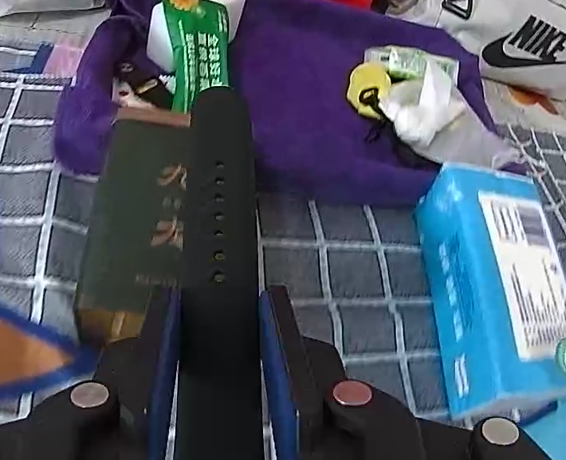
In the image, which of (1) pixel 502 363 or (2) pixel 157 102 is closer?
(1) pixel 502 363

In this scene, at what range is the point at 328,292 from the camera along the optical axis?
30.2 cm

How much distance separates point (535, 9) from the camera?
442 millimetres

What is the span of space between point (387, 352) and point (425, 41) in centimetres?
32.3

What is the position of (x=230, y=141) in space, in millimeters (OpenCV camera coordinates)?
(-16, -28, 151)

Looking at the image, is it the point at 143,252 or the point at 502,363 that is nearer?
the point at 143,252

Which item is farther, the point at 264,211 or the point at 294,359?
the point at 264,211

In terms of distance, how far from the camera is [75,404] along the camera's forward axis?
74 millimetres

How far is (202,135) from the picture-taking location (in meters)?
0.152

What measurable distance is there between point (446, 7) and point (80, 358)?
453mm

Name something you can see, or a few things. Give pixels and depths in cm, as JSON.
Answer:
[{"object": "blue box", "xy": [488, 285], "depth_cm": 26.8}, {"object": "purple towel", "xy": [304, 53], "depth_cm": 41.8}, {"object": "dark green box", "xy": [138, 213], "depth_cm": 21.8}, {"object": "black watch strap", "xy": [218, 198], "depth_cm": 14.1}, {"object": "grey Nike pouch", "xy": [520, 14], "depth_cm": 44.3}, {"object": "green packet", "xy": [201, 53], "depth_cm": 32.5}]

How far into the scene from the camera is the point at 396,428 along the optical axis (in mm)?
75

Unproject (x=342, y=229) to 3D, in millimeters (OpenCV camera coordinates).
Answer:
(40, 0, 329)

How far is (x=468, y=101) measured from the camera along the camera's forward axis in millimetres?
423

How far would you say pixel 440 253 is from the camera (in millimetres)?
311

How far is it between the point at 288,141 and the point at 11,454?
280 millimetres

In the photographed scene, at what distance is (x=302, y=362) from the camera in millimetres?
93

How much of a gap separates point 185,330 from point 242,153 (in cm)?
5.9
